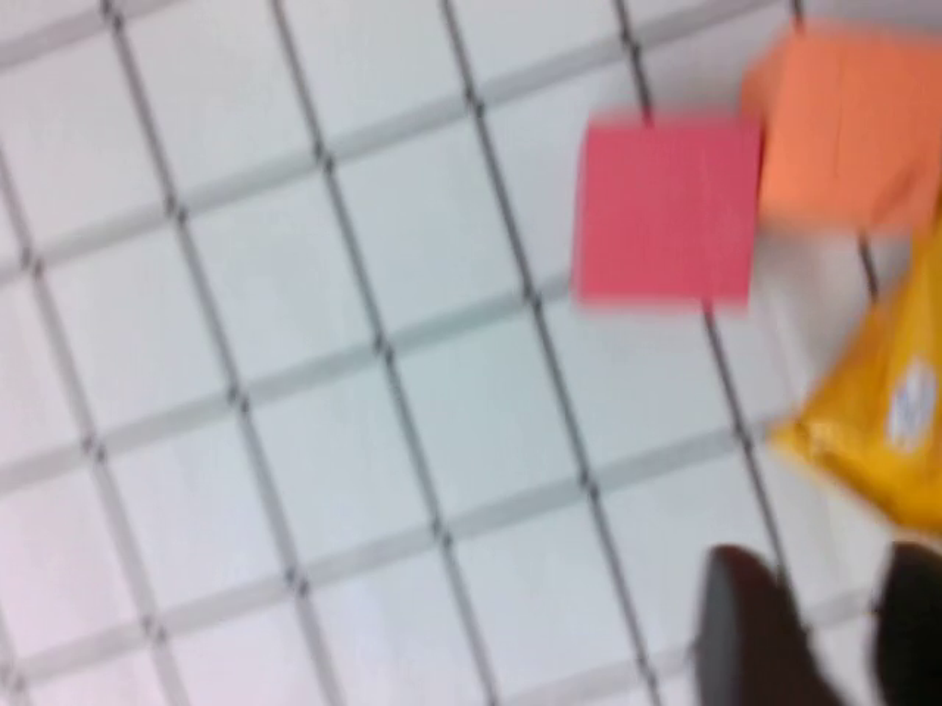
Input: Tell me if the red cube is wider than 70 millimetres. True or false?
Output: false
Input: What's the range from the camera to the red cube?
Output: around 187 millimetres
